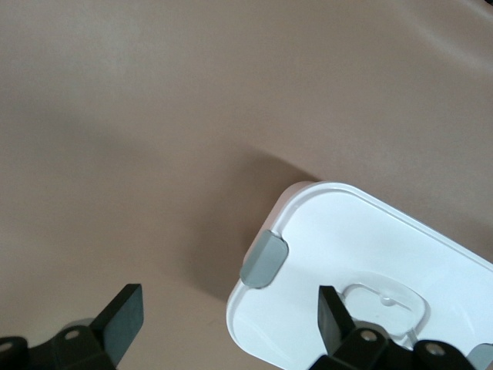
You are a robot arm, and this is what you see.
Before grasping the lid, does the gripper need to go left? no
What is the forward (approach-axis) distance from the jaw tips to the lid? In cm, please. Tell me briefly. 17.9 cm from the fingertips.
